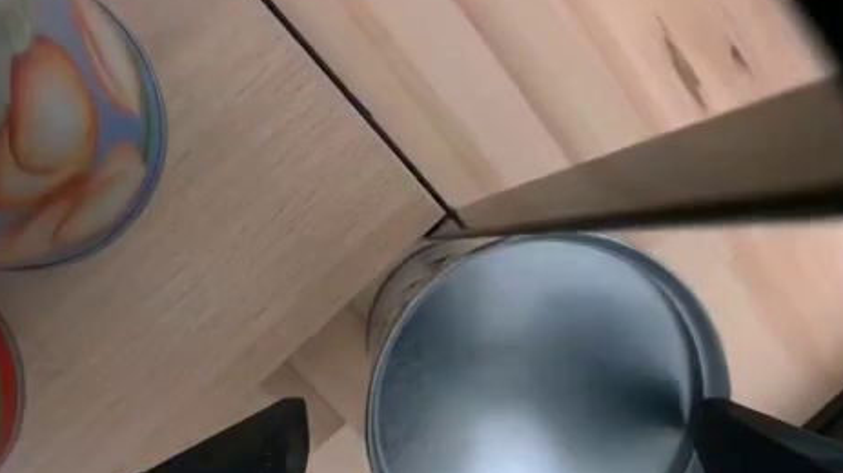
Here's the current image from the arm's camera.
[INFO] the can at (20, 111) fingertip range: 4 in
